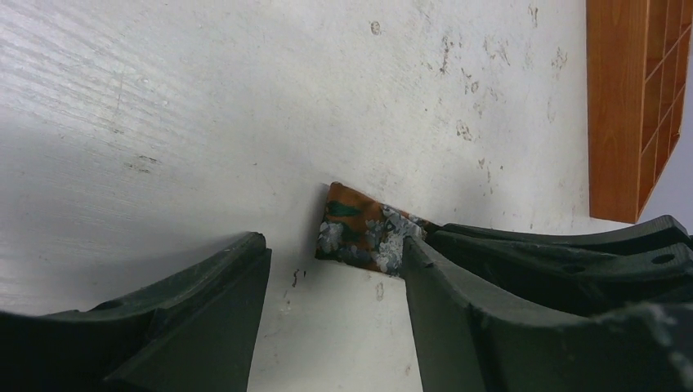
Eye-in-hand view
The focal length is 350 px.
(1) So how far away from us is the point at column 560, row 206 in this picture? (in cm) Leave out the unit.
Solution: 39
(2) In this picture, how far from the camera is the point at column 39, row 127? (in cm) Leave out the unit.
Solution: 10
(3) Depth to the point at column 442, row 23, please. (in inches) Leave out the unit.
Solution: 8
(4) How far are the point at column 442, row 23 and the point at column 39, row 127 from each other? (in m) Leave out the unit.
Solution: 0.20
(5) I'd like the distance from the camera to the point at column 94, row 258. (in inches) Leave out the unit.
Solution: 5
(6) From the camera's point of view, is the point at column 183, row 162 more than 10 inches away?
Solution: no
